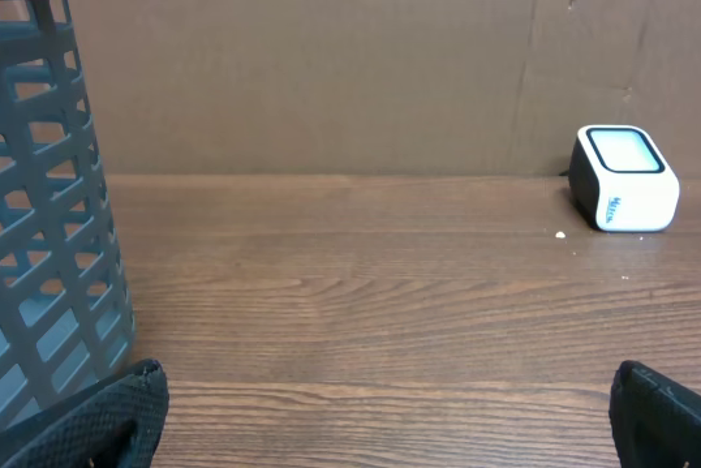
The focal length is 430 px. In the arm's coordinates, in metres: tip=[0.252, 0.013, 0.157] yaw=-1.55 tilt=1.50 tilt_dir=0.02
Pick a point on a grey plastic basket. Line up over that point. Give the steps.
Grey plastic basket: pixel (50, 326)
Where the gripper would land: below the picture
Error right in the picture ≈ -0.157 m
Error up in the picture ≈ 0.085 m
Picture right, in the arm's axes = (cos(yaw), sin(yaw)) = (cos(-1.55), sin(-1.55)) = (0.021, -1.000)
Picture up, in the arm's axes = (-sin(yaw), cos(yaw)) = (1.000, 0.021)
Move = error right × picture right + error up × picture up = -0.157 × (0.021, -1.000) + 0.085 × (1.000, 0.021) = (0.082, 0.159) m
New position = tip + move = (0.252, 0.013) + (0.082, 0.159) = (0.334, 0.172) m
Distance to move = √(0.082² + 0.159²) = 0.179 m
Already lined up (within 0.02 m)? 0.179 ≥ 0.02, so no
